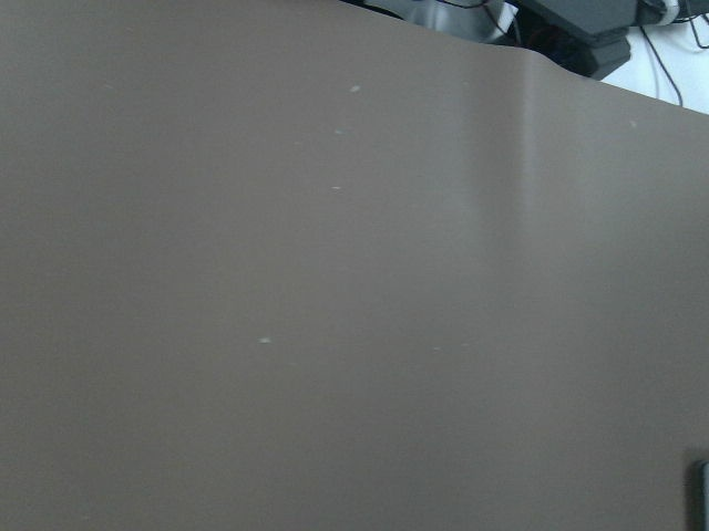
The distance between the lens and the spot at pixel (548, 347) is 439 millimetres.
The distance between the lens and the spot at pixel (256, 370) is 367 millimetres.
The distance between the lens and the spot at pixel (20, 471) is 318 millimetres.
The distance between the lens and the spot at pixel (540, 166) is 462 millimetres.
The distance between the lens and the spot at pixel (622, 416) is 450 millimetres.
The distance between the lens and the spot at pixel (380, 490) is 381 millimetres.
